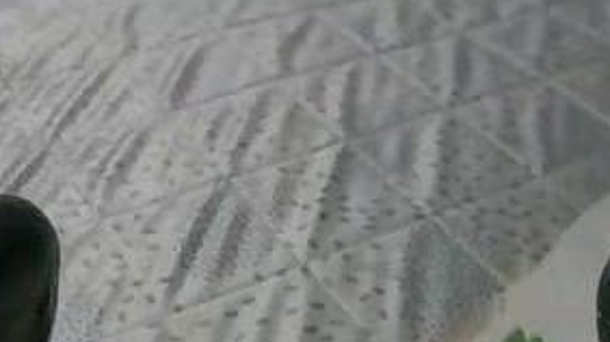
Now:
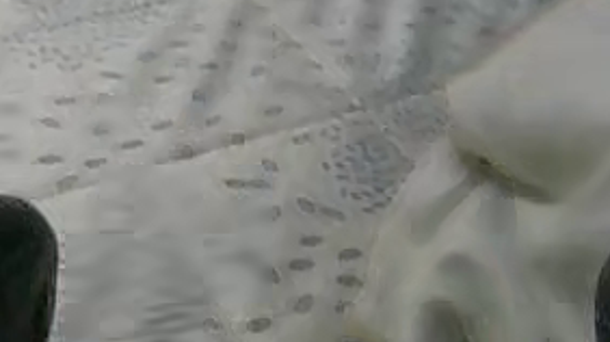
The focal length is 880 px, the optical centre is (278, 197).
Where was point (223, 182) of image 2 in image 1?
out of view
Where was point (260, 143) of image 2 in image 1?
out of view
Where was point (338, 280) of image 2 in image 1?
out of view
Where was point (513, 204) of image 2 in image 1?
out of view
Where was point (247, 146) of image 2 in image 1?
out of view
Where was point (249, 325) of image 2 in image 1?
out of view
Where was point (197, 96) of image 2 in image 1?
out of view
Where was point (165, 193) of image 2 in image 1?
out of view
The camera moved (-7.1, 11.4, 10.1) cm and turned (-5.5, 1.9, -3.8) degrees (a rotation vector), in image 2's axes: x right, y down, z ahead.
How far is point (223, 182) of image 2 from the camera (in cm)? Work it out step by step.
In image 1: out of view, so can't triangulate
Depth by eye ≈ 31.7 cm
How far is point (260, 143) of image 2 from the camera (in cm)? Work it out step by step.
In image 1: out of view, so can't triangulate
Depth by eye ≈ 33.4 cm
